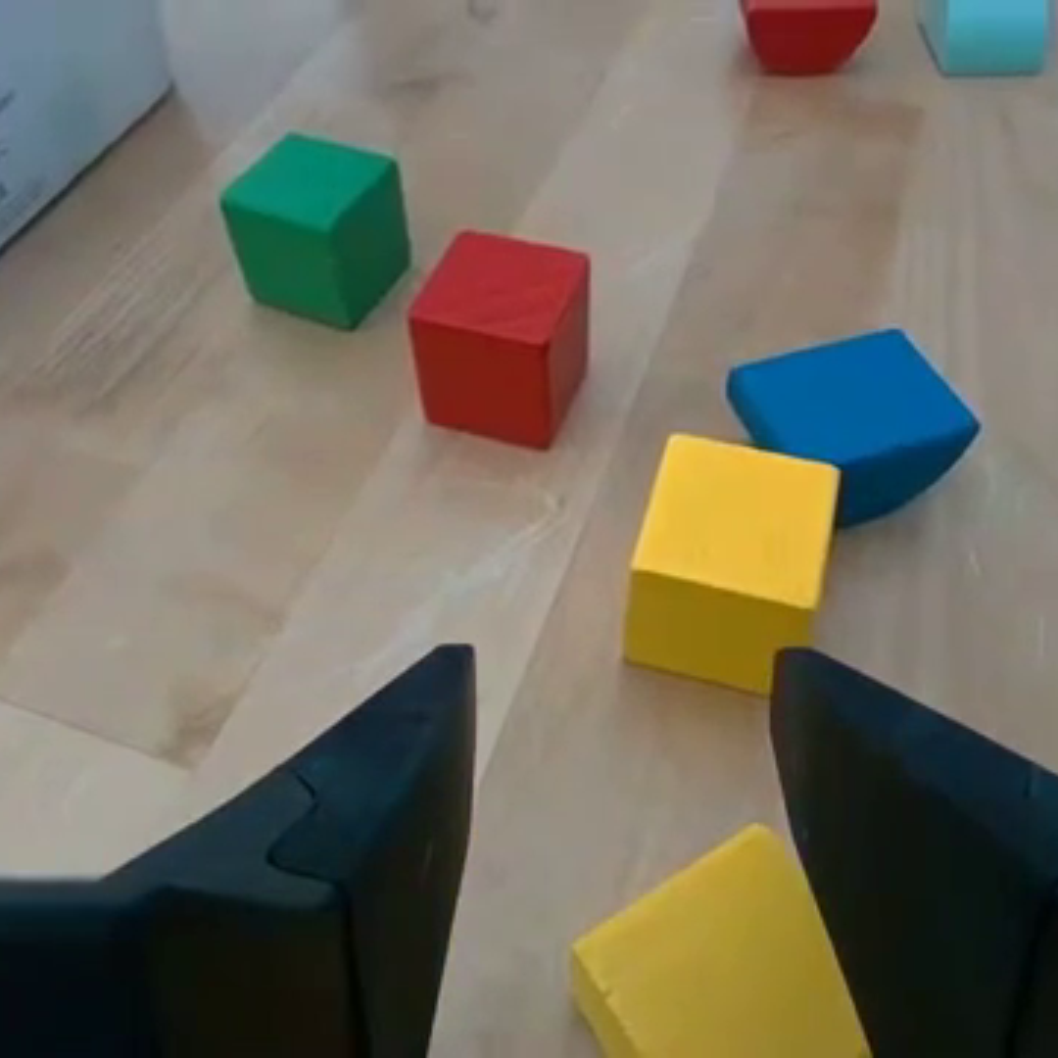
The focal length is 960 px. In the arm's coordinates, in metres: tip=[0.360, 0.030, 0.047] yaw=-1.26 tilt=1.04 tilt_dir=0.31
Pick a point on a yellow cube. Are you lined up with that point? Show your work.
Yellow cube: at (733, 559)
Going straight down, the gripper lands at: (598, 873)
Offset right in the picture ≈ 0.022 m
Offset up in the picture ≈ 0.038 m
Picture right, in the arm's axes = (cos(yaw), sin(yaw)) = (cos(-1.26), sin(-1.26)) = (0.306, -0.952)
Picture up, in the arm's axes = (-sin(yaw), cos(yaw)) = (0.952, 0.306)
Move = offset right × picture right + offset up × picture up = 0.022 × (0.306, -0.952) + 0.038 × (0.952, 0.306) = (0.043, -0.009) m
New position = tip + move = (0.360, 0.030) + (0.043, -0.009) = (0.403, 0.021) m
Distance to move = √(0.043² + (-0.009)²) = 0.044 m
Lined up (within 0.02 m)? 0.044 ≥ 0.02, so no
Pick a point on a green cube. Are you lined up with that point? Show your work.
Green cube: at (315, 227)
Going straight down, the gripper lands at: (598, 873)
Offset right in the picture ≈ -0.058 m
Offset up in the picture ≈ 0.128 m
Picture right, in the arm's axes = (cos(yaw), sin(yaw)) = (cos(-1.26), sin(-1.26)) = (0.306, -0.952)
Picture up, in the arm's axes = (-sin(yaw), cos(yaw)) = (0.952, 0.306)
Move = offset right × picture right + offset up × picture up = -0.058 × (0.306, -0.952) + 0.128 × (0.952, 0.306) = (0.104, 0.094) m
New position = tip + move = (0.360, 0.030) + (0.104, 0.094) = (0.464, 0.124) m
Distance to move = √(0.104² + 0.094²) = 0.140 m
Lined up (within 0.02 m)? 0.140 ≥ 0.02, so no
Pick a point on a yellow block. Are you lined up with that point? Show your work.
Yellow block: at (718, 947)
Going straight down, the gripper lands at: (598, 873)
Offset right in the picture ≈ 0.013 m
Offset up in the picture ≈ -0.020 m
Picture right, in the arm's axes = (cos(yaw), sin(yaw)) = (cos(-1.26), sin(-1.26)) = (0.306, -0.952)
Picture up, in the arm's axes = (-sin(yaw), cos(yaw)) = (0.952, 0.306)
Move = offset right × picture right + offset up × picture up = 0.013 × (0.306, -0.952) + (-0.020) × (0.952, 0.306) = (-0.015, -0.018) m
New position = tip + move = (0.360, 0.030) + (-0.015, -0.018) = (0.345, 0.012) m
Distance to move = √((-0.015)² + (-0.018)²) = 0.023 m
Lined up (within 0.02 m)? 0.023 ≥ 0.02, so no
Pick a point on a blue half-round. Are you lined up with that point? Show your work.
Blue half-round: at (856, 421)
Going straight down, the gripper lands at: (598, 873)
Offset right in the picture ≈ 0.050 m
Offset up in the picture ≈ 0.075 m
Picture right, in the arm's axes = (cos(yaw), sin(yaw)) = (cos(-1.26), sin(-1.26)) = (0.306, -0.952)
Picture up, in the arm's axes = (-sin(yaw), cos(yaw)) = (0.952, 0.306)
Move = offset right × picture right + offset up × picture up = 0.050 × (0.306, -0.952) + 0.075 × (0.952, 0.306) = (0.087, -0.025) m
New position = tip + move = (0.360, 0.030) + (0.087, -0.025) = (0.447, 0.005) m
Distance to move = √(0.087² + (-0.025)²) = 0.091 m
Lined up (within 0.02 m)? 0.091 ≥ 0.02, so no
